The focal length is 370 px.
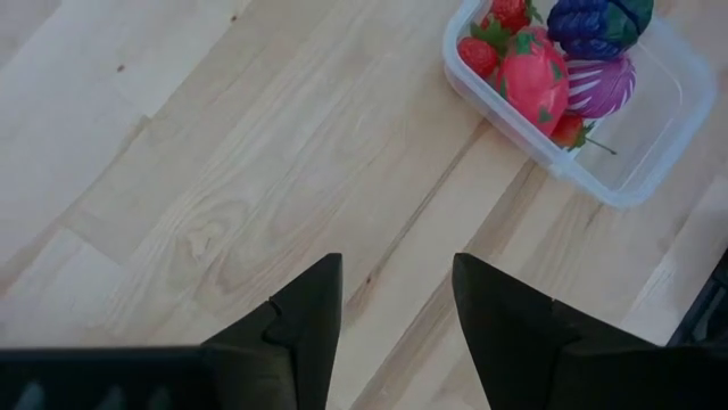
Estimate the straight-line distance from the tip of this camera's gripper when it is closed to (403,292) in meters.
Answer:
0.17

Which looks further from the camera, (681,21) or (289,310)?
(681,21)

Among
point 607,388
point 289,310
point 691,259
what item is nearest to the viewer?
point 607,388

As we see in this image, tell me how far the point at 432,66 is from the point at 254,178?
0.515ft

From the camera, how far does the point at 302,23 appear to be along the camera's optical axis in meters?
0.27

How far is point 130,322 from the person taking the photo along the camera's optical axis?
0.25m

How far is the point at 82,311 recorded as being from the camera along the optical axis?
0.24 metres

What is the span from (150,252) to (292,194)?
0.341 ft

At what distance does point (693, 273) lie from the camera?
298 millimetres

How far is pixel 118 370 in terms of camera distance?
0.114 feet

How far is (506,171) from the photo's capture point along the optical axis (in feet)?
0.93

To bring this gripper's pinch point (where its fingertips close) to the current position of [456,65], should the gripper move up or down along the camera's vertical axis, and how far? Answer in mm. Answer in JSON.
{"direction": "up", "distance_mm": 108}

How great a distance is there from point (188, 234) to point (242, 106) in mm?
97

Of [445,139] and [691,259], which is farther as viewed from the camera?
[691,259]

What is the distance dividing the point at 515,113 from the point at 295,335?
0.718 ft

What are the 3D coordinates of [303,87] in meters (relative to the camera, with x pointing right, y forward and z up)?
(-0.046, 0.267, 0.088)

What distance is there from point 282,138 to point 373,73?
8.3 cm

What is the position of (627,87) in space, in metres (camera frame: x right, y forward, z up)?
(0.178, 0.249, 0.083)

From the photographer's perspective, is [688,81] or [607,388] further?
[688,81]

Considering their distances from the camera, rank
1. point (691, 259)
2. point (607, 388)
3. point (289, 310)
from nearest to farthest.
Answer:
point (607, 388) < point (289, 310) < point (691, 259)

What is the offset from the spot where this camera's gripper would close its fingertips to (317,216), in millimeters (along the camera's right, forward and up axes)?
(-45, 155, 13)

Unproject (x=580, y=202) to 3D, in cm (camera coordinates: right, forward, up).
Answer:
(16.9, 28.9, 0.5)

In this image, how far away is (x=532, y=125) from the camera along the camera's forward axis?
0.23 m

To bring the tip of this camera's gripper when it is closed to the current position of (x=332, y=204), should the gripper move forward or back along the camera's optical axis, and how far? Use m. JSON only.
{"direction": "forward", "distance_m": 0.157}

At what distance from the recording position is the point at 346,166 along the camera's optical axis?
0.881 ft

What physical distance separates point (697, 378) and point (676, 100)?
0.31 meters

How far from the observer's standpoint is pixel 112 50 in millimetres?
251
